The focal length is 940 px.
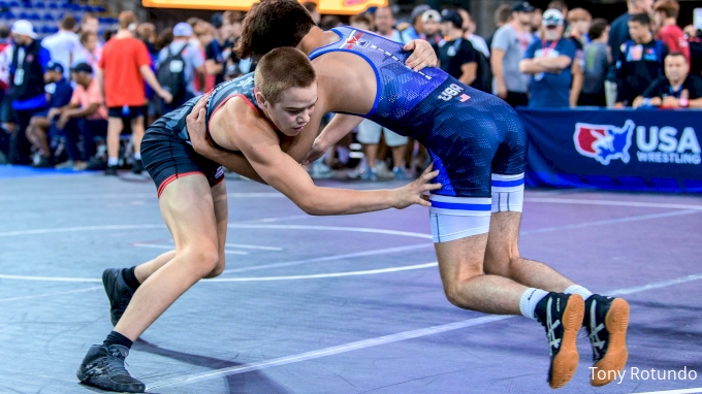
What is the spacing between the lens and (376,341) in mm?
4195

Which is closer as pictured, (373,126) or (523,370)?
(523,370)

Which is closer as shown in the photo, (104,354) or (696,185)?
(104,354)

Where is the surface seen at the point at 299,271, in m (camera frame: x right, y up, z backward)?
(-0.32, -0.47, -5.89)

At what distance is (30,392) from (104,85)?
370 inches

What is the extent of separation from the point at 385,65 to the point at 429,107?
0.24 metres

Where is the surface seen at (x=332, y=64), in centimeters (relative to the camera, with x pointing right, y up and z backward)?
(-7, 50, -357)

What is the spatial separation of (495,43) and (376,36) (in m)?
7.18

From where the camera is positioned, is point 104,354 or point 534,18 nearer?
point 104,354

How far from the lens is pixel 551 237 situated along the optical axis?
6980 mm

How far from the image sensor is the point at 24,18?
69.9 ft

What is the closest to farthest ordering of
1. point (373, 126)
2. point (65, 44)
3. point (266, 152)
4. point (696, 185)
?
point (266, 152)
point (696, 185)
point (373, 126)
point (65, 44)

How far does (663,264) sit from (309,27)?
3130mm

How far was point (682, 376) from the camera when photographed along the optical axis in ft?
11.5

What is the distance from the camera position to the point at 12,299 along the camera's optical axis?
5.24m

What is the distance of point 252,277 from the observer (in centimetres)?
575

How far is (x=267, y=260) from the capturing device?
6.35 metres

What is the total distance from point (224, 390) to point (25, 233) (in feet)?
15.7

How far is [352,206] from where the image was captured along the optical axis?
3.53 m

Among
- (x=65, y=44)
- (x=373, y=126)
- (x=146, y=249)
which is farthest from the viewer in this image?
(x=65, y=44)

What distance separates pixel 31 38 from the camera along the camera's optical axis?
14.1 meters

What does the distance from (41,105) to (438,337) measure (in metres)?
11.6

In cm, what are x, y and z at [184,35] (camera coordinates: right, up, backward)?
(-224, 217, -1266)
